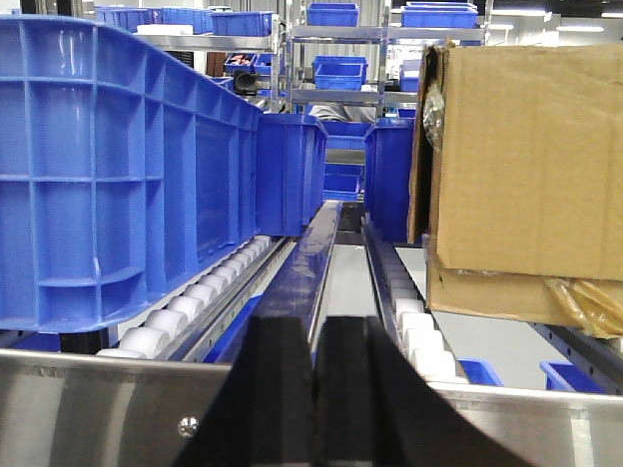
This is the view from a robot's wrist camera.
Please tell me the depth of the cardboard box at pixel (532, 165) as seen from the camera. A rough figure will do.
about 34cm

Compute the depth of the large blue crate at pixel (114, 165) in camera coordinates. A rough figure will do.
about 28cm

From the camera's point of view, is the roller lane at pixel (194, 299) more than 50cm away?
no

